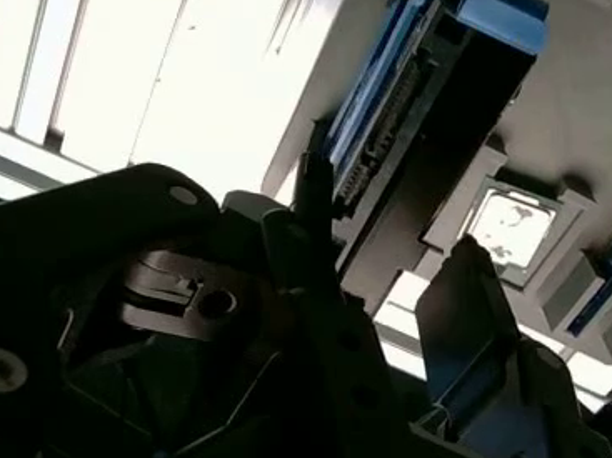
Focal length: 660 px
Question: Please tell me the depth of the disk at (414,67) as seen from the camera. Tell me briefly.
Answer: Seen from the camera, the disk at (414,67) lies at a depth of 13.3 centimetres.

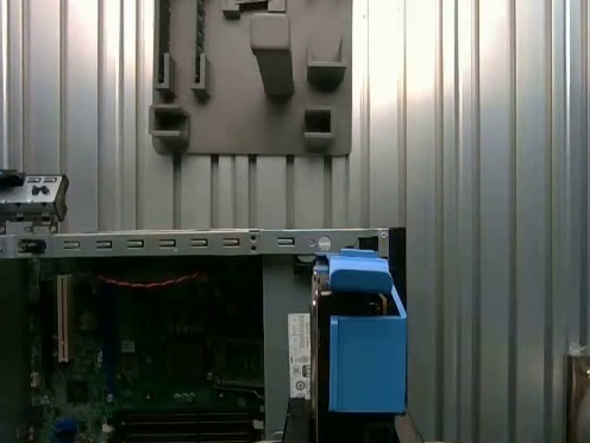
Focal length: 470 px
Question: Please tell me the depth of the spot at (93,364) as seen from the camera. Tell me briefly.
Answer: Seen from the camera, the spot at (93,364) lies at a depth of 48.3 centimetres.

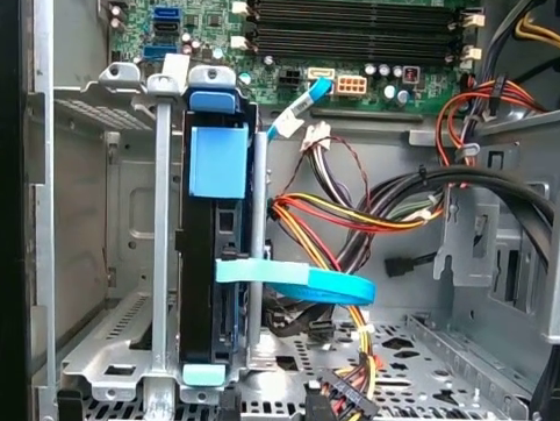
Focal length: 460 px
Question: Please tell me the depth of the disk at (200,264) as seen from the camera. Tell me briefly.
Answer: Seen from the camera, the disk at (200,264) lies at a depth of 17.9 centimetres.

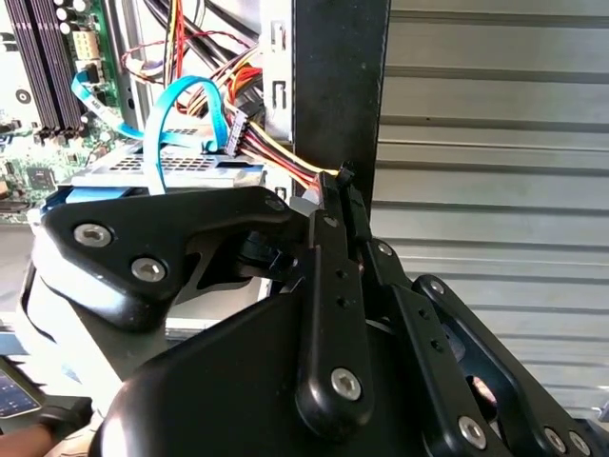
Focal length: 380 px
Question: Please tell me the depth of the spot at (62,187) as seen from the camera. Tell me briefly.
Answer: Seen from the camera, the spot at (62,187) lies at a depth of 20.3 centimetres.

